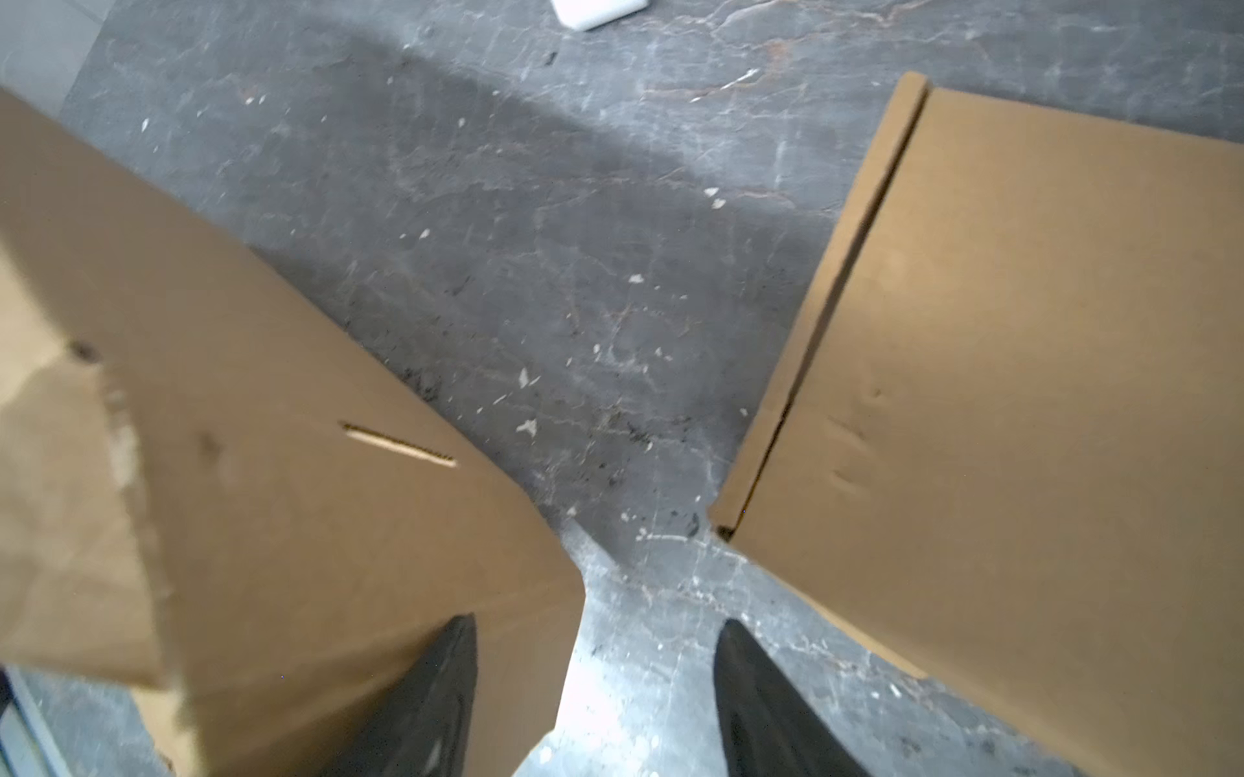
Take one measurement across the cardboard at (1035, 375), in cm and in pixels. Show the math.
Physical size ≈ 16.1 cm
Opposite edges: (967, 697), (1091, 118)
Size in pixels = √((1091 - 967)² + (697 - 118)²) = 592 px
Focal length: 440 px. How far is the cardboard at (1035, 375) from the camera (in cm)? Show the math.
Distance = focal length × physical size / size in pixels = 440 × 16.1 / 592 = 12.0 cm
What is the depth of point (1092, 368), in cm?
12.0
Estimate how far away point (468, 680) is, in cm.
8.8
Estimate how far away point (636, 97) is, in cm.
23.5
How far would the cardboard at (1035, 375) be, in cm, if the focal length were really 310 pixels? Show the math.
Distance = focal length × physical size / size in pixels = 310 × 16.1 / 592 = 8.4 cm
